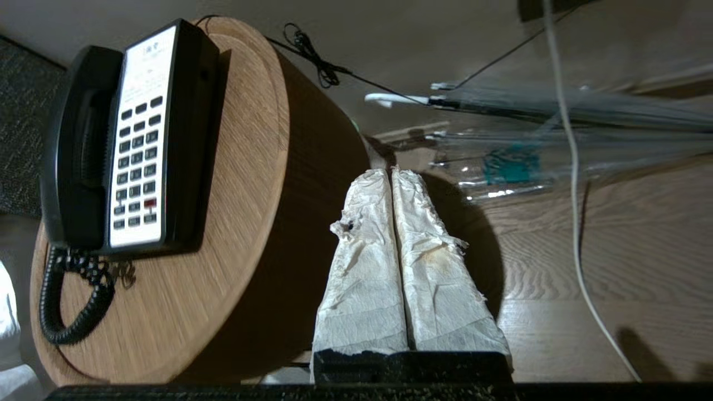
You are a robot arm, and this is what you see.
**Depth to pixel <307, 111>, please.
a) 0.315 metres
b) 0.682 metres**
a)

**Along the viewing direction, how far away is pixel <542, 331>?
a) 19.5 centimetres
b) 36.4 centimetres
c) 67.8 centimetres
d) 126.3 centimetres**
c)

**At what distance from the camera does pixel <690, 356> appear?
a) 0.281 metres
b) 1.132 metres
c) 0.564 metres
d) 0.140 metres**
c)

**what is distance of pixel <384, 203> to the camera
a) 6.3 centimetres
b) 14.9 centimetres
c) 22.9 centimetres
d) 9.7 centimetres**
d)

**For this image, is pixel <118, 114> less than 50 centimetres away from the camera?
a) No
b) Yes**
b)

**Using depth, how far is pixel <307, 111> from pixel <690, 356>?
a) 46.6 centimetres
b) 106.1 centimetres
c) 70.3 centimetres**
c)

